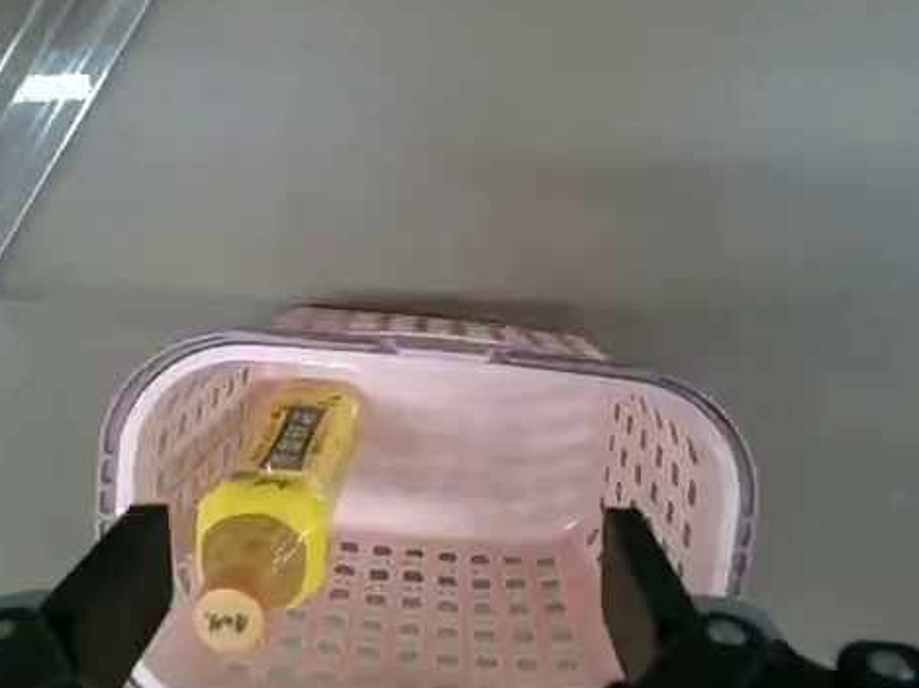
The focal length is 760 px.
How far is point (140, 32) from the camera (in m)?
0.479
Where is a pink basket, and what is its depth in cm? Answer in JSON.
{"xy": [455, 616], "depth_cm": 44.3}
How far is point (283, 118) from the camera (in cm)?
48.8
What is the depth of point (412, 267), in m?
0.504
